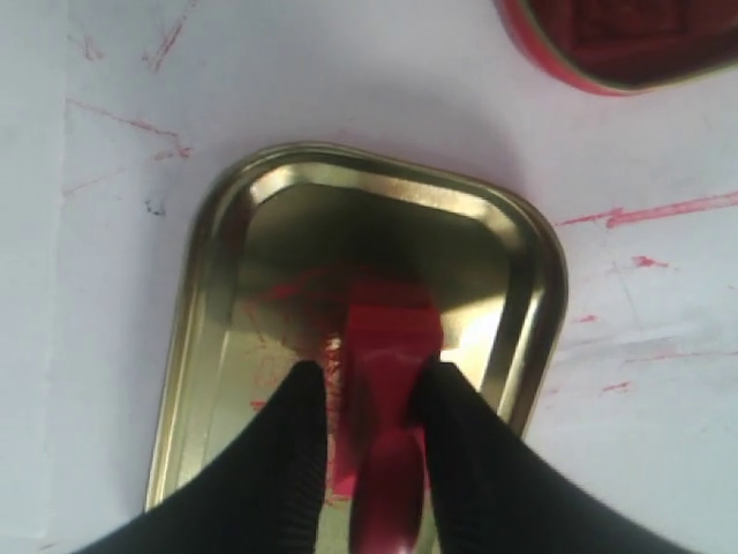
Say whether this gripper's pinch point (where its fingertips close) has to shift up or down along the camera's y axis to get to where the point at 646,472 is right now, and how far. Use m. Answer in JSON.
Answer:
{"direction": "down", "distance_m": 0.026}

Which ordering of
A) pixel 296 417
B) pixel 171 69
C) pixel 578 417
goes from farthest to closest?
pixel 578 417 > pixel 171 69 > pixel 296 417

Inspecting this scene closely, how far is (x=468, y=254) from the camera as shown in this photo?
13.3 centimetres

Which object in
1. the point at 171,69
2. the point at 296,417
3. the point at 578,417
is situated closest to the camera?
the point at 296,417

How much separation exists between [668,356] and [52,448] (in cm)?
15.7

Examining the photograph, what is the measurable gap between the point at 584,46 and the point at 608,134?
2.3cm

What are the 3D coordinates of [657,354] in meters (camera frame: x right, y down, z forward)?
(0.072, 0.026, 0.141)

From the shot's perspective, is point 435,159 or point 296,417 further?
point 435,159

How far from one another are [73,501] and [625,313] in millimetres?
150

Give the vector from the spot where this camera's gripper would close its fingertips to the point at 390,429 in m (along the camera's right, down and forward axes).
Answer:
(0.003, 0.002, -0.010)

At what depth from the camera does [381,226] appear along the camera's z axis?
0.131 meters

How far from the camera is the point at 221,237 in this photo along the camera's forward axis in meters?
0.130

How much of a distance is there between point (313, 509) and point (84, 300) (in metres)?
0.077

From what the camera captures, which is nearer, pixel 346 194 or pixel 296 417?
pixel 296 417

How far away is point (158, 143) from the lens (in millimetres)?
127

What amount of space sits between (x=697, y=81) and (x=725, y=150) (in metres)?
0.017

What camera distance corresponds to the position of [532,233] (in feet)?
0.426

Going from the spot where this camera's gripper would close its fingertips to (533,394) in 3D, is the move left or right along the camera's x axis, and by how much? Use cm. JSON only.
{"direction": "right", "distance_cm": 4.0}

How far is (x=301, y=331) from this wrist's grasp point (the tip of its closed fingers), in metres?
0.028

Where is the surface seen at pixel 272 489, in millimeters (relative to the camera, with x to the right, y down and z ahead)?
(-12, 30, 72)

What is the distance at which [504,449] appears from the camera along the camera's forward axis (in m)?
0.082

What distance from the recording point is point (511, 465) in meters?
0.078

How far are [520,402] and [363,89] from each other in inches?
3.34

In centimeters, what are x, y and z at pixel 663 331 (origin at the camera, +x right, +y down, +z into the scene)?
(7.2, 2.0, 14.0)

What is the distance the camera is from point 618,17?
4.44 inches

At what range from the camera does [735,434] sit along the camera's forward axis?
0.147 metres

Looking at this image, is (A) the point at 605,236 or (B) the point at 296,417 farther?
(A) the point at 605,236
